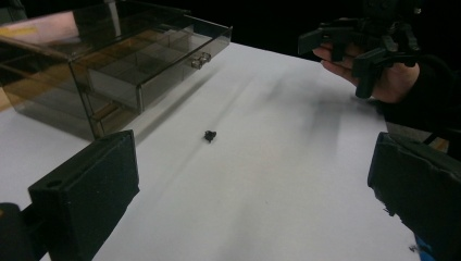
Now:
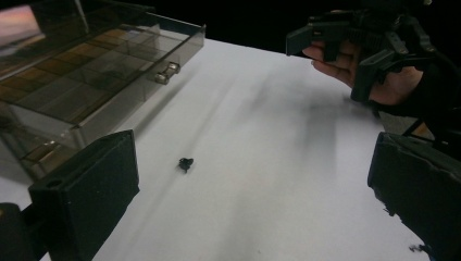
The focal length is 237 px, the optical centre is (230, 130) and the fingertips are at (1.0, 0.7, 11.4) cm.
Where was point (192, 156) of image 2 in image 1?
[215, 130]
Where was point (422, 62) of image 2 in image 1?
[409, 59]
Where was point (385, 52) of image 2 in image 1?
[378, 50]
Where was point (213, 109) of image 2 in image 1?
[234, 98]
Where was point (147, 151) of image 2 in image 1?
[178, 125]
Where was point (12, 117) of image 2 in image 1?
[88, 84]
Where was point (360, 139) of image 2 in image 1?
[362, 130]
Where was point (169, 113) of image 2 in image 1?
[197, 98]
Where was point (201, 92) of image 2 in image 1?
[224, 84]
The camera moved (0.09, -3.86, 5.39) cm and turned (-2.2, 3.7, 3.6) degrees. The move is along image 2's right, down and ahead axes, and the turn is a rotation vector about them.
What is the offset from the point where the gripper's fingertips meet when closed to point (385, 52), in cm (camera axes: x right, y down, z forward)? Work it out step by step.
Same point in image 1: (378, 50)
Lens distortion: small
Without the rotation = (378, 50) rotated by (2.2, -3.7, -3.6) degrees = (354, 34)
Parallax in x = 354 - 385 = -31 px
Pixels from centre = 354 - 230 = 124 px
Depth = (focal length * move right - pixels from centre * move ahead) / parallax = (237 * 0.09 - 124 * 5.39) / (-31) = (21.33 - 668.36) / (-31) = -647.03 / (-31) = 20.9 cm
Right of the camera ≈ 13.8 cm
Down from the camera ≈ -7.0 cm
From the fingertips = (right, down, depth) - fingertips = (13.8, -7.0, 20.9) - (1.0, 0.7, 11.4) = (12.8, -7.7, 9.5) cm
Between the fingers? no
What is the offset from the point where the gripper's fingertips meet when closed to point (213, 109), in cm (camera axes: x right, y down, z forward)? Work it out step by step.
Same point in image 1: (234, 98)
Lens distortion: small
Without the rotation = (234, 98) rotated by (2.2, -3.7, -3.6) degrees = (216, 89)
Parallax in y = 89 - 109 = -20 px
Pixels from centre = 89 - 130 = -41 px
Depth = (focal length * move down - pixels from centre * move ahead) / parallax = (237 * (-3.86) - (-41) * 5.39) / (-20) = (-914.82 - (-220.99)) / (-20) = -693.83 / (-20) = 34.7 cm
Right of the camera = (x - centre x) * depth / focal length = (213 - 230) * 34.7 / 237 = -2.5 cm
Down from the camera = (y - centre y) * depth / focal length = (109 - 130) * 34.7 / 237 = -3.1 cm
From the fingertips = (right, down, depth) - fingertips = (-2.5, -3.1, 34.7) - (1.0, 0.7, 11.4) = (-3.5, -3.8, 23.3) cm
Between the fingers? no
